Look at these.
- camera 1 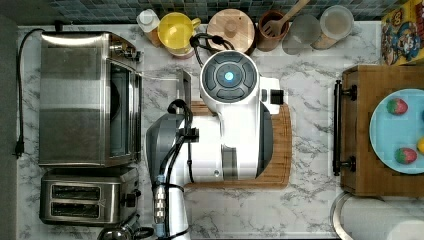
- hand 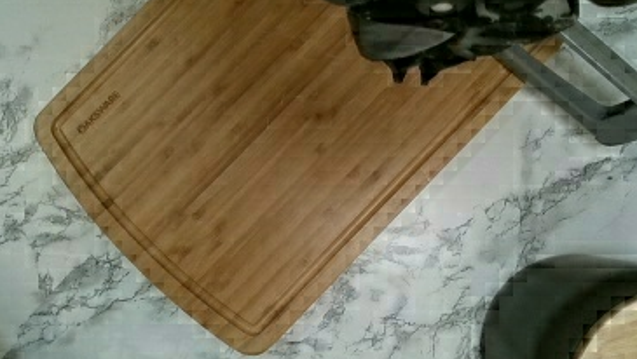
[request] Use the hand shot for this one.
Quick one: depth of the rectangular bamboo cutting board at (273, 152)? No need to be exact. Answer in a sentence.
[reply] The rectangular bamboo cutting board at (273, 152) sits about 47 cm away.
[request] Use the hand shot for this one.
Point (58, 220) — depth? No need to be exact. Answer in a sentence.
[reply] I'd estimate 48 cm.
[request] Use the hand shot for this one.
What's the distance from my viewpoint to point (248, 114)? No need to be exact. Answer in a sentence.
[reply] The depth is 47 cm.
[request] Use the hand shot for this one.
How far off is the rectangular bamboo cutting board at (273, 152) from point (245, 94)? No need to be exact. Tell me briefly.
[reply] Around 6 cm, point to point.
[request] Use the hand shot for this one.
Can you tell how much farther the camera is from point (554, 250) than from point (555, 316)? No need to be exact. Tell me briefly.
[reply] Looks like 11 cm.
